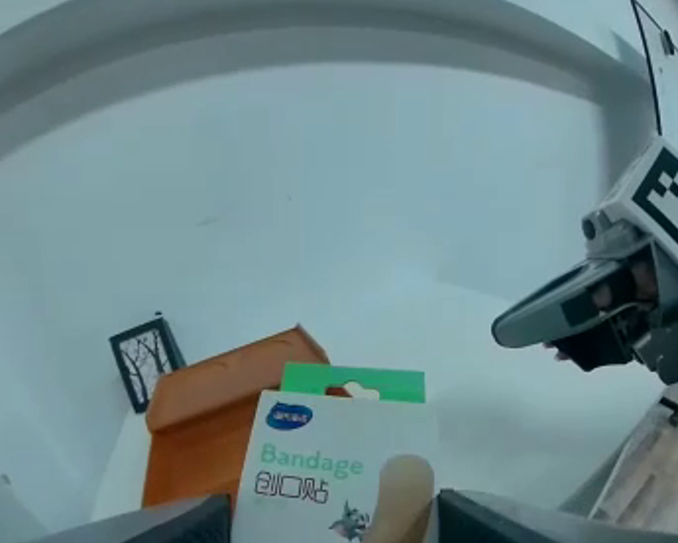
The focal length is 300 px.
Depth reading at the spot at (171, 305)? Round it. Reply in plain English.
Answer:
26 inches, roughly.
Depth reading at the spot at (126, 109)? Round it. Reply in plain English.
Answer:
24 inches, roughly.
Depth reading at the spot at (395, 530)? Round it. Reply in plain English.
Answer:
3 inches, roughly.
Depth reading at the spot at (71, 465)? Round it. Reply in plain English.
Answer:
22 inches, roughly.
